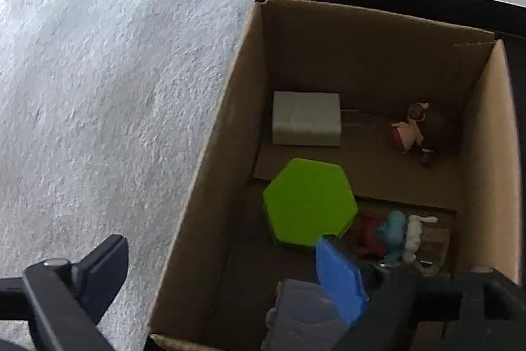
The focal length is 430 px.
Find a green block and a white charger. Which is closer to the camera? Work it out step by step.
Green block: at (309, 202), depth ≈ 20.5 cm
White charger: at (306, 119), depth ≈ 26.0 cm
Compare the depths: 20.5 < 26.0
Answer: green block
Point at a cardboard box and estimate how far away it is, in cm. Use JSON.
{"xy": [382, 60], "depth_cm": 23.7}
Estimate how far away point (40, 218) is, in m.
0.28
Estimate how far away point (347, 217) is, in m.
0.20
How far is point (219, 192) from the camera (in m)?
0.20
